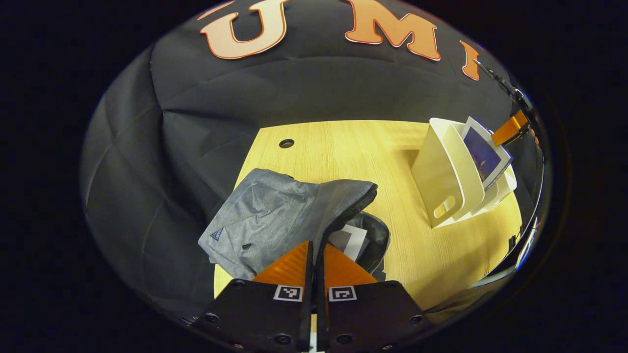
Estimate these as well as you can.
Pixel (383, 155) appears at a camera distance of 19.8 inches.
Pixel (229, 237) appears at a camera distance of 11.9 inches.
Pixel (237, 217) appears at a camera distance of 13.0 inches.
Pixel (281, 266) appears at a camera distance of 3.8 inches.
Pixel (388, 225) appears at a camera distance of 13.8 inches.
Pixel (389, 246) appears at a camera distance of 12.5 inches.
